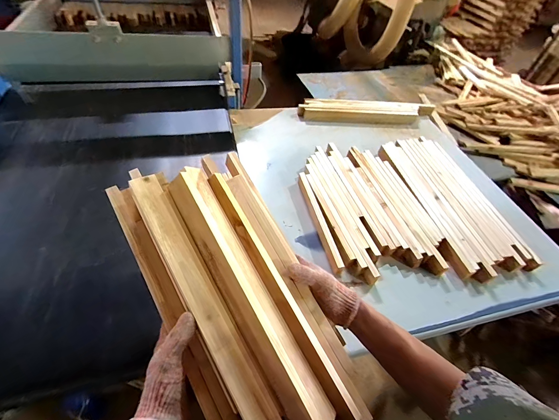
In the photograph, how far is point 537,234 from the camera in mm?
824

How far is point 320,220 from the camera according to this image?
0.72m

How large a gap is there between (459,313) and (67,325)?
86.7 cm

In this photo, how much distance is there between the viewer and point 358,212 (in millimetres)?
747

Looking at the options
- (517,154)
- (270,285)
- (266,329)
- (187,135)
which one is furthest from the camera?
(517,154)

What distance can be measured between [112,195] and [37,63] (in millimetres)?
1021

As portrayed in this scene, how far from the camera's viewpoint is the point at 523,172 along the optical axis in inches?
54.27

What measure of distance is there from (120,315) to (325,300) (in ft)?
1.57

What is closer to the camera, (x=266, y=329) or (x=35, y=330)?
(x=266, y=329)

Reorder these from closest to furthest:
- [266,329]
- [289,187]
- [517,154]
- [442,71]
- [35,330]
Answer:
[266,329] < [35,330] < [289,187] < [517,154] < [442,71]

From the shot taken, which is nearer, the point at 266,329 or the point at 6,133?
the point at 266,329

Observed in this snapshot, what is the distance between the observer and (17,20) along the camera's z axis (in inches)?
54.04

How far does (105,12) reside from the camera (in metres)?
1.49

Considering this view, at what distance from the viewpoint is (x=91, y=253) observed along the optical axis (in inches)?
25.82

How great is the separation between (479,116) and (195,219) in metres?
1.78

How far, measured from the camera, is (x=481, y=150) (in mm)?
1473

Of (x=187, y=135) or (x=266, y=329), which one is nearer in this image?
(x=266, y=329)

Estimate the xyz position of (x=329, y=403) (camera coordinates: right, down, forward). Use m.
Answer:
(0.069, 0.265, 0.378)

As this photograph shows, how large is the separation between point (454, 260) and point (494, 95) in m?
1.70

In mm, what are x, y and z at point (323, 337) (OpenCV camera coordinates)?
(67, 195, 423)

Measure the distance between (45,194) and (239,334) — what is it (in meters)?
0.71

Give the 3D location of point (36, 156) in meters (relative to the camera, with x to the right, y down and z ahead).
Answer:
(-0.730, -0.161, 0.828)

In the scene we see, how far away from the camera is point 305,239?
0.72 meters
